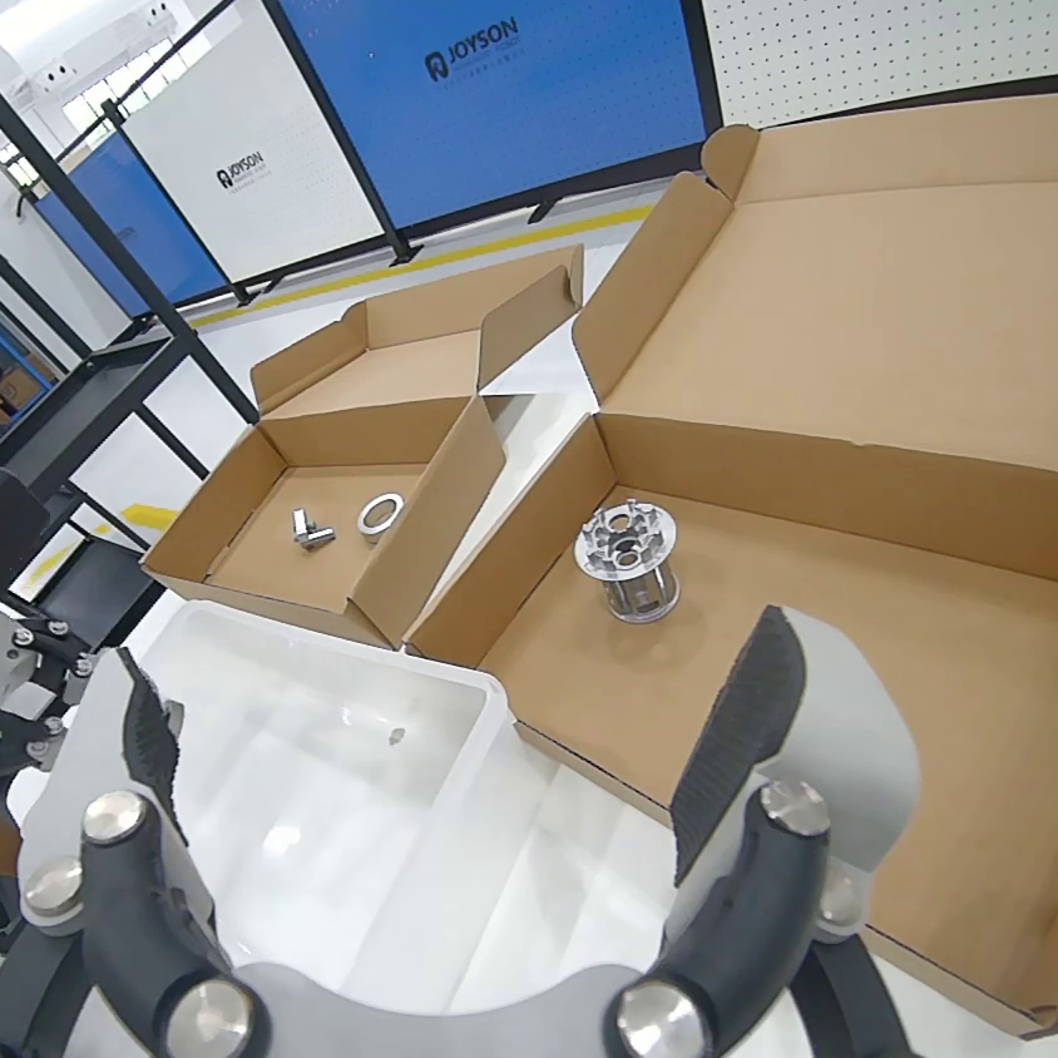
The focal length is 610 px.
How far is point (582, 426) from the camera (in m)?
0.400
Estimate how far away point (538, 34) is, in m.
1.568
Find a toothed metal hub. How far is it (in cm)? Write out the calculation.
Pixel: (623, 548)
Endpoints: (578, 564), (667, 560)
Size in pixels = √((667 − 578)² + (564 − 560)²) = 89 px
Physical size ≈ 4.9 cm
Depth = focal length × physical size ÷ size in pixels = 610 × 4.9 ÷ 89 = 33.6 cm
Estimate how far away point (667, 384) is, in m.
0.376
